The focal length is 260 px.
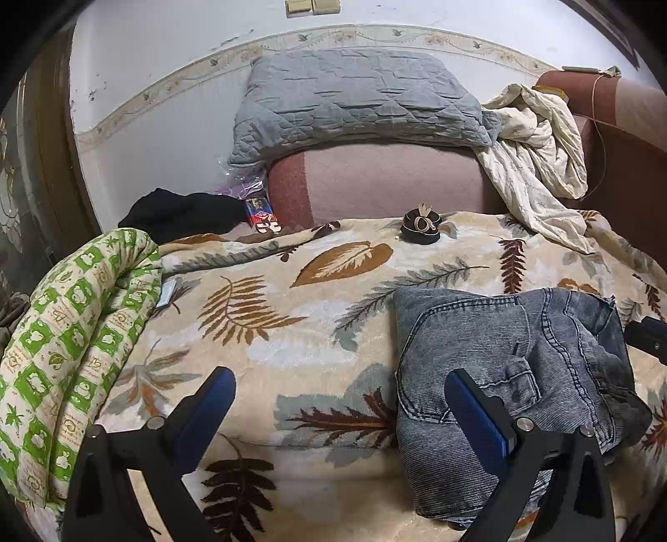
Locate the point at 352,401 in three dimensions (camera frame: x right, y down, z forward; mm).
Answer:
(14, 96, 214)

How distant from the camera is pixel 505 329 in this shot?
17.4cm

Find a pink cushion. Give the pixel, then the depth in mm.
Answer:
(388, 184), 512 mm

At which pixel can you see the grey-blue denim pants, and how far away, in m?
(512,367), 0.161 m

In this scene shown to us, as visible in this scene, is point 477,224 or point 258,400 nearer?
point 258,400

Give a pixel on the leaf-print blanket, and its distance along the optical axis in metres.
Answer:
(292,317), 0.313 metres

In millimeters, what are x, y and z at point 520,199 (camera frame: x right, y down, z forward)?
(400, -205, 429)

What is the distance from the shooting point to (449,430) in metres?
0.143

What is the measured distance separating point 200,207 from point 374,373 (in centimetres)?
49.8

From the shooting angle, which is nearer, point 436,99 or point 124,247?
point 124,247

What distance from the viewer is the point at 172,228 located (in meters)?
0.488

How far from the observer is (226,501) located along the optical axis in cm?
13.5

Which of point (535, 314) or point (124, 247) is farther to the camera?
point (124, 247)

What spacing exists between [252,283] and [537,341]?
37.9 cm

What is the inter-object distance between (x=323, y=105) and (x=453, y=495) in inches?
24.49

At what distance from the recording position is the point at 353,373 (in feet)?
0.786

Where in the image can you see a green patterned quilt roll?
[67,334]

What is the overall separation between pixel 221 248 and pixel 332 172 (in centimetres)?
28.0

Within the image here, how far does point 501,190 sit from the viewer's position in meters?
0.459

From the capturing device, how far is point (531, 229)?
0.429 meters

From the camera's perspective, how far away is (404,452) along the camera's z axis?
146 mm

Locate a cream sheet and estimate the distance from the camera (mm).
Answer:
(537, 154), 440 mm

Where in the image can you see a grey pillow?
(354, 104)
